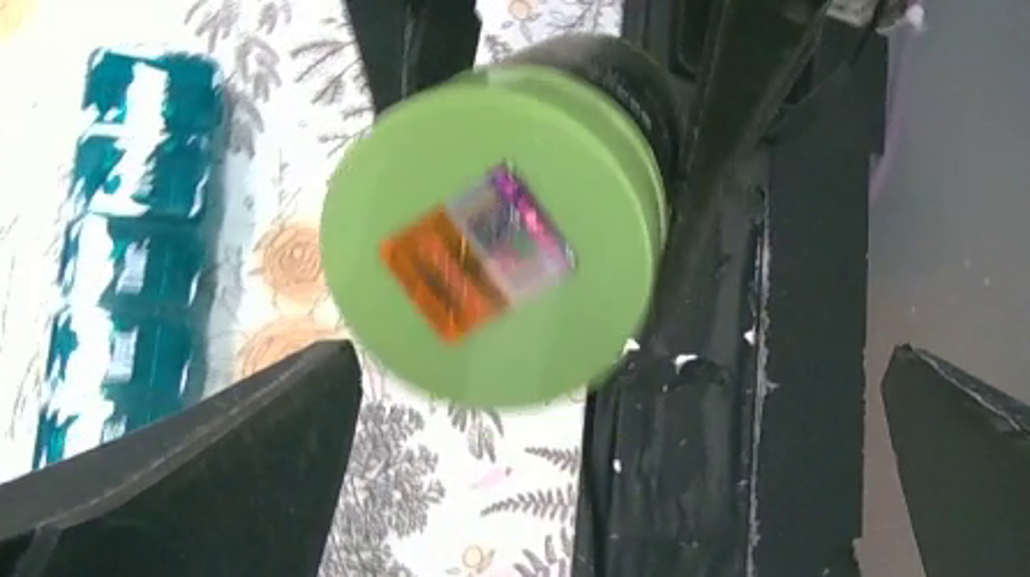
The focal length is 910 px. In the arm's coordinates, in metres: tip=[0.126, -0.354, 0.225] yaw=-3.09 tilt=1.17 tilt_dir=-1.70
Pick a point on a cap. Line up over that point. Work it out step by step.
Cap: at (495, 250)
Spot straight below the gripper: (413, 435)
Gap right in the picture ≈ -0.026 m (as if seen from straight overhead; perspective puts the point's pixel right of the landing spot)
Gap up in the picture ≈ 0.012 m
Picture right, in the arm's axes = (cos(yaw), sin(yaw)) = (cos(-3.09), sin(-3.09)) = (-0.999, -0.052)
Picture up, in the arm's axes = (-sin(yaw), cos(yaw)) = (0.052, -0.999)
Move = gap right · picture right + gap up · picture up = -0.026 · (-0.999, -0.052) + 0.012 · (0.052, -0.999) = (0.027, -0.011) m
Goal = tip + move = (0.126, -0.354) + (0.027, -0.011) = (0.153, -0.365) m
Distance to move = √(0.027² + (-0.011)²) = 0.029 m
Lined up already (within 0.02 m)? 0.029 ≥ 0.02, so no
